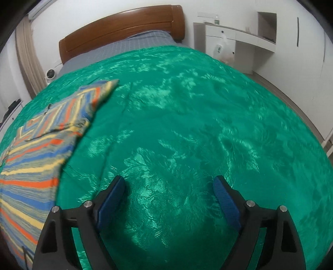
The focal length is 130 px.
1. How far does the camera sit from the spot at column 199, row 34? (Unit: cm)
roughly 115.3 centimeters
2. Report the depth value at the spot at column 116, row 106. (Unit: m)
roughly 0.223 meters
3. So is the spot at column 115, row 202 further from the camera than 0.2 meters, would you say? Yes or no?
no
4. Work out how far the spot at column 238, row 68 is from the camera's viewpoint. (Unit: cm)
roughly 165.2 centimeters
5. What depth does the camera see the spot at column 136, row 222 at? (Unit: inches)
roughly 3.8 inches
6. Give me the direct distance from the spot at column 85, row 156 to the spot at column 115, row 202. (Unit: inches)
roughly 3.6 inches
